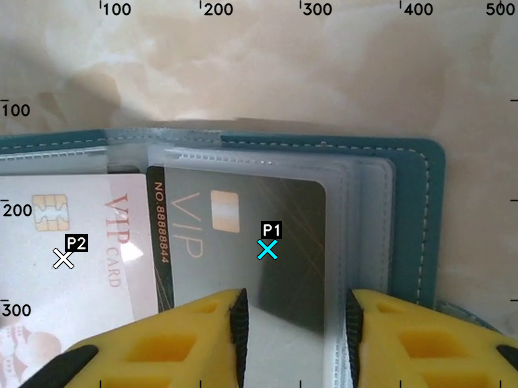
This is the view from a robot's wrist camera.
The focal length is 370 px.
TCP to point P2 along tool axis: 1.8 cm
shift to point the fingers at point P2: left: 7.0 cm, then up: 0.1 cm
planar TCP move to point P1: left: 0.8 cm, then up: 1.4 cm
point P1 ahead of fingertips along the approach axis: 0.6 cm
